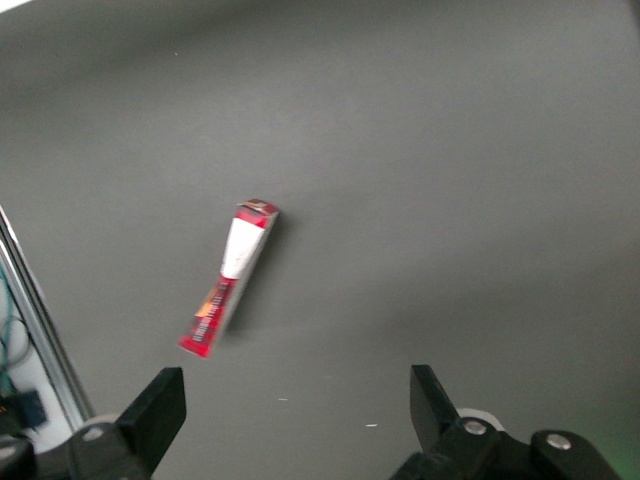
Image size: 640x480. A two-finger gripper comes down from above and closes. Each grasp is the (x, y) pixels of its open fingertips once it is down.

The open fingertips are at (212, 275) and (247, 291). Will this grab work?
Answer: Yes

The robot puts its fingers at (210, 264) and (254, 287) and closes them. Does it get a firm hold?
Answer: Yes

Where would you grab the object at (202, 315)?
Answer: [[216, 274], [245, 288]]

